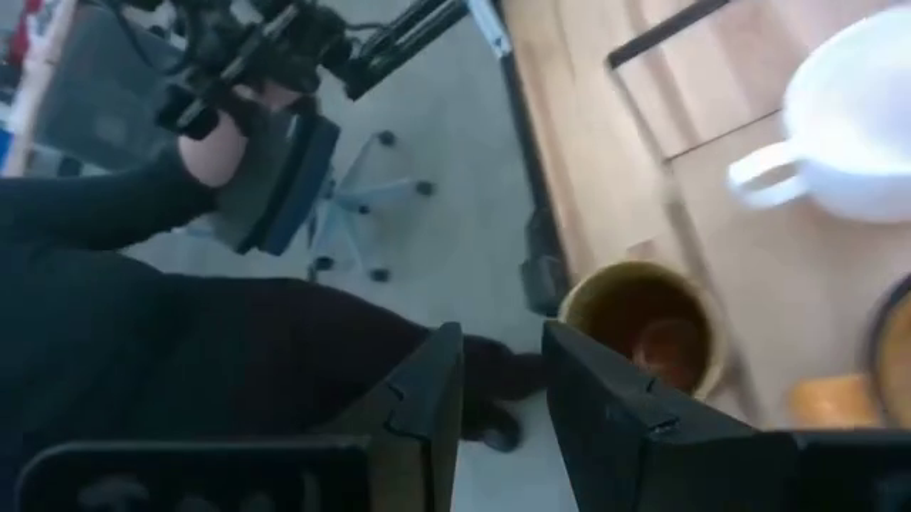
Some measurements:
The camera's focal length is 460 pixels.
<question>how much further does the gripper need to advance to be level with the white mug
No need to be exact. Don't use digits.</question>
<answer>Fourteen centimetres.</answer>
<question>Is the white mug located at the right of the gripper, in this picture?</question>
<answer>Yep.</answer>
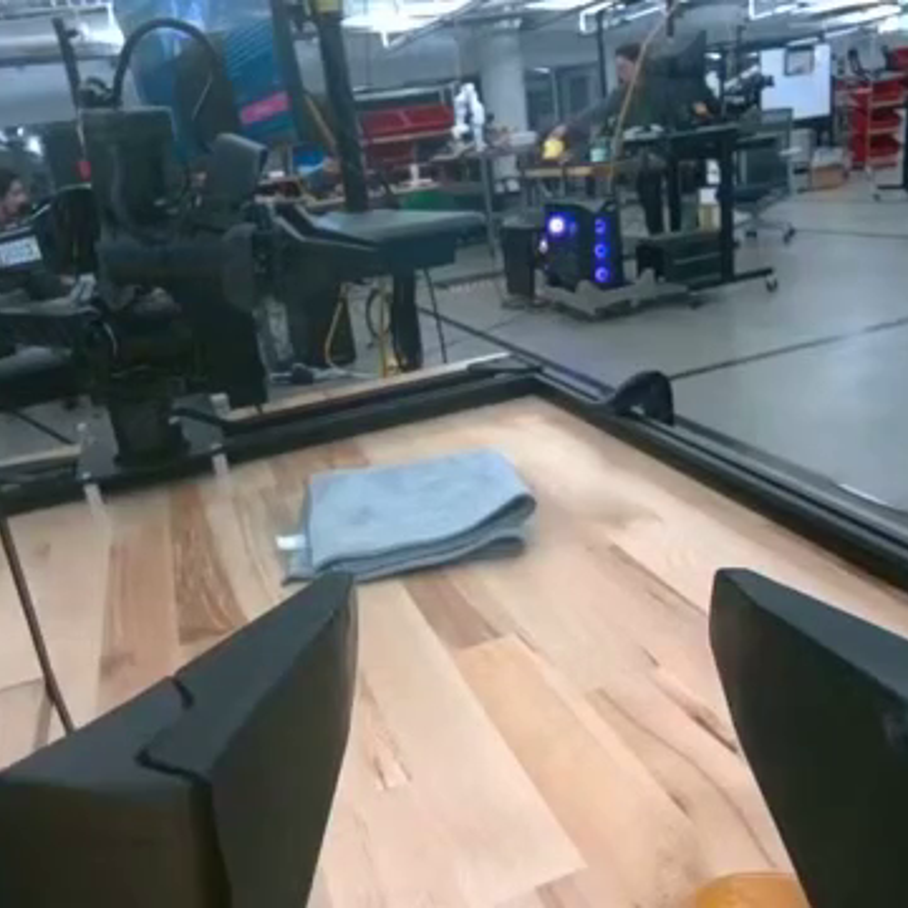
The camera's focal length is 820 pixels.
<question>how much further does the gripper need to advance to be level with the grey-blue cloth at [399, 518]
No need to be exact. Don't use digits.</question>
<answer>Forty centimetres.</answer>
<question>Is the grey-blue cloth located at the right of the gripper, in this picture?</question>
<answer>Nope.</answer>
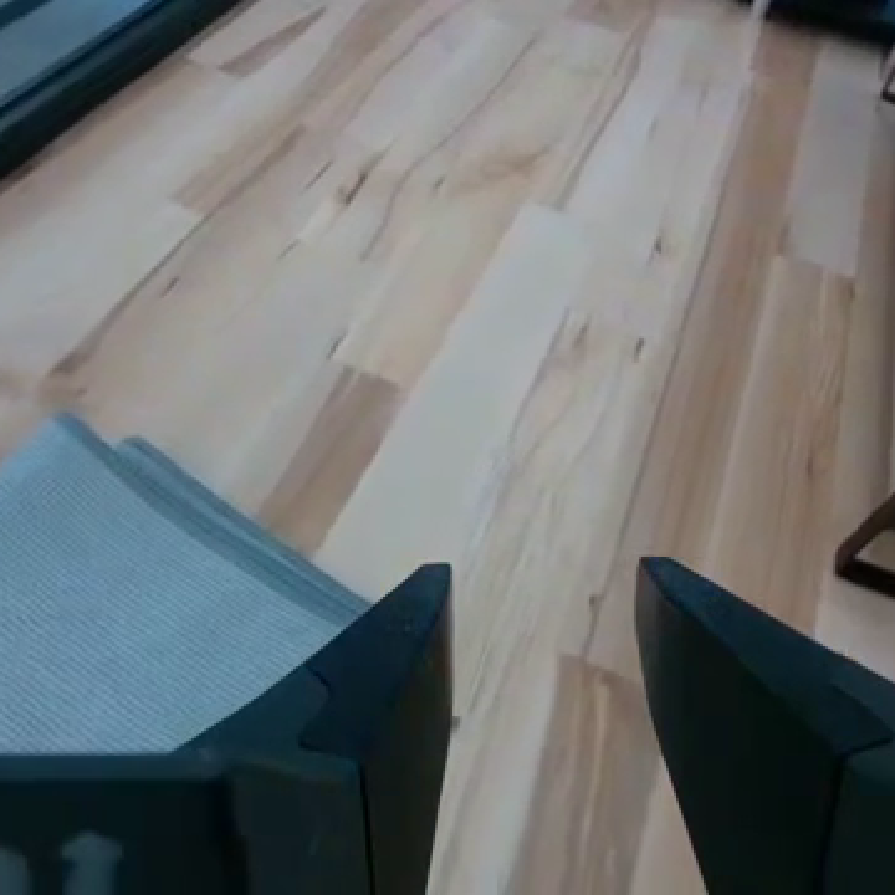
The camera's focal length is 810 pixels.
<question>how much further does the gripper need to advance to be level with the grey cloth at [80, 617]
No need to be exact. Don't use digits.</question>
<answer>Eleven centimetres.</answer>
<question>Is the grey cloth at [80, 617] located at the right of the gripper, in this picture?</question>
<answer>Nope.</answer>
